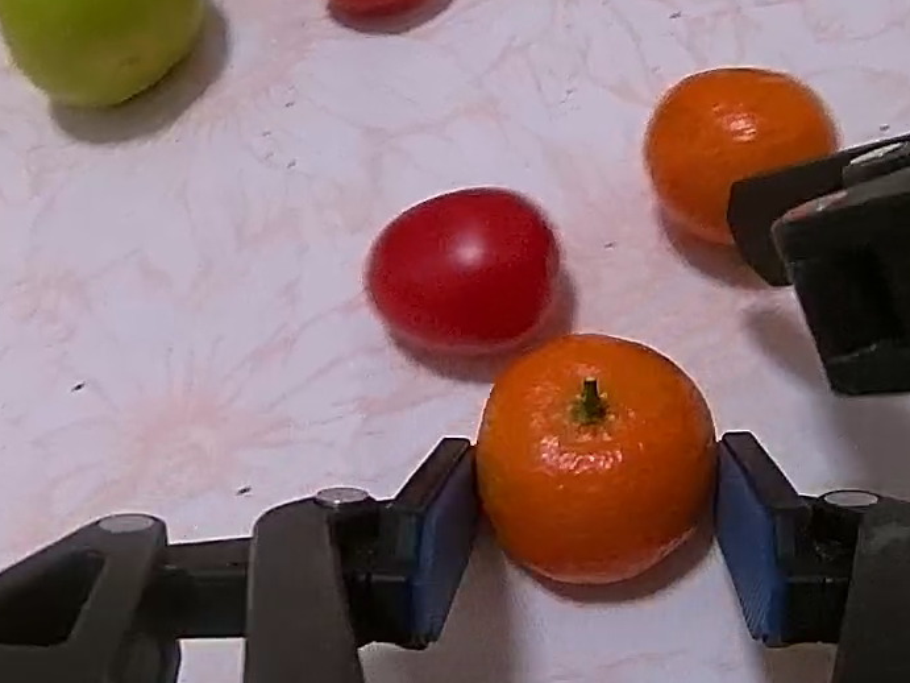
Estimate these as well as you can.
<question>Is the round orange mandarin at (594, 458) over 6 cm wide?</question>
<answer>No</answer>
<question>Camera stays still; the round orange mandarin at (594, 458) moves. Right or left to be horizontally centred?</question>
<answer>Left</answer>
